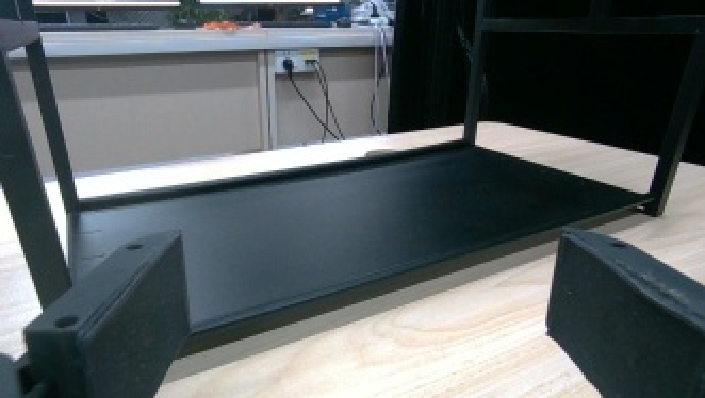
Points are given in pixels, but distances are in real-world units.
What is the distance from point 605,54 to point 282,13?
1.220 metres

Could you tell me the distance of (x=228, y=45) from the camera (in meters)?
1.404

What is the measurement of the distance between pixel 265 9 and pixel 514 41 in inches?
39.42

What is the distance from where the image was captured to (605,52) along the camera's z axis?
1.091 metres

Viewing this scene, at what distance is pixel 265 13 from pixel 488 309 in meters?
1.794

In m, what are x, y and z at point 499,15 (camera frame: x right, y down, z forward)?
(0.395, -0.494, 1.287)

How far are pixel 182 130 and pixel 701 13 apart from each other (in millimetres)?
1322

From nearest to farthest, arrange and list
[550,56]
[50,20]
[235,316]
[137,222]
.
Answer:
[235,316], [137,222], [550,56], [50,20]

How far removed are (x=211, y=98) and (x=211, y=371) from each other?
4.464ft

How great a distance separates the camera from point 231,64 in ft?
4.778

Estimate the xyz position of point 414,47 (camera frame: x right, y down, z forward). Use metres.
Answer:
(0.187, -0.462, 1.447)

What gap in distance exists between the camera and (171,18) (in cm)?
167.5

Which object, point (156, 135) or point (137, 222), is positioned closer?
point (137, 222)

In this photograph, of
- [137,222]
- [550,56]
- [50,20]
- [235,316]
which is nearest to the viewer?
[235,316]

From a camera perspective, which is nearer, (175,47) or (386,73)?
(175,47)

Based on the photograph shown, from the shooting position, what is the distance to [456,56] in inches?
56.04

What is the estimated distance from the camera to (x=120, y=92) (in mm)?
1325

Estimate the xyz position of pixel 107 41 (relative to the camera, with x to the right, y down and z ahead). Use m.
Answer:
(-0.669, -0.430, 1.241)

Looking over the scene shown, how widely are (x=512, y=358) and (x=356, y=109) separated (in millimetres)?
1601

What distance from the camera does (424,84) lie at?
145.0cm

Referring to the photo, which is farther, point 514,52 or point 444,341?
point 514,52

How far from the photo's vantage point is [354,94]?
1.756m

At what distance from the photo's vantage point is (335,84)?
170.0cm
